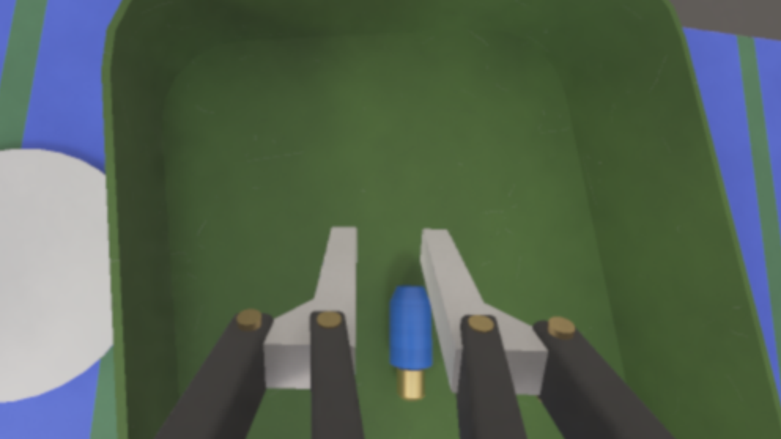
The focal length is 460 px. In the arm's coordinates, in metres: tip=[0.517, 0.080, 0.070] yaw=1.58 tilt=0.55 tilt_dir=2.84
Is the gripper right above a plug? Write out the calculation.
Plug: at (410, 340)
Going straight down, the gripper lands at: (340, 243)
Offset right in the image ~ 0.028 m
Offset up in the image ~ -0.039 m
Image right, in the arm's axes = (cos(yaw), sin(yaw)) = (cos(1.58), sin(1.58)) = (-0.009, 1.000)
Image up, in the arm's axes = (-sin(yaw), cos(yaw)) = (-1.000, -0.009)
Move = offset right * image right + offset up * image up = 0.028 * (-0.009, 1.000) + (-0.039) * (-1.000, -0.009) = (0.039, 0.028) m
Goal = tip + move = (0.517, 0.080) + (0.039, 0.028) = (0.556, 0.108) m
Length of the move = sqrt(0.039**2 + 0.028**2) = 0.048 m
Lined up (within 0.02 m)? 0.048 >= 0.02, so no
